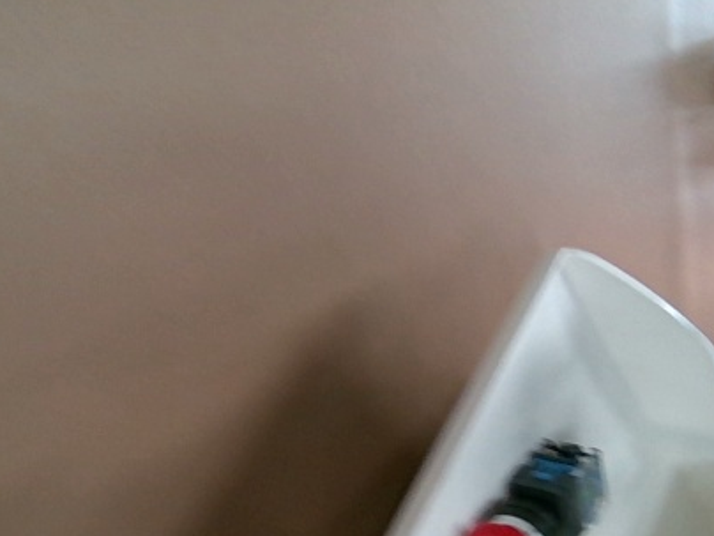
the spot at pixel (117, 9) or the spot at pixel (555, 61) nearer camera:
the spot at pixel (117, 9)
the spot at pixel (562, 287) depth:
37 centimeters
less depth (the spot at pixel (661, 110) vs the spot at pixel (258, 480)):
the spot at pixel (258, 480)
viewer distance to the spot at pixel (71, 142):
33 centimeters
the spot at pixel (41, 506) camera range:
32 centimeters
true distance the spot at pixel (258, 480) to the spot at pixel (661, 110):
57 centimeters
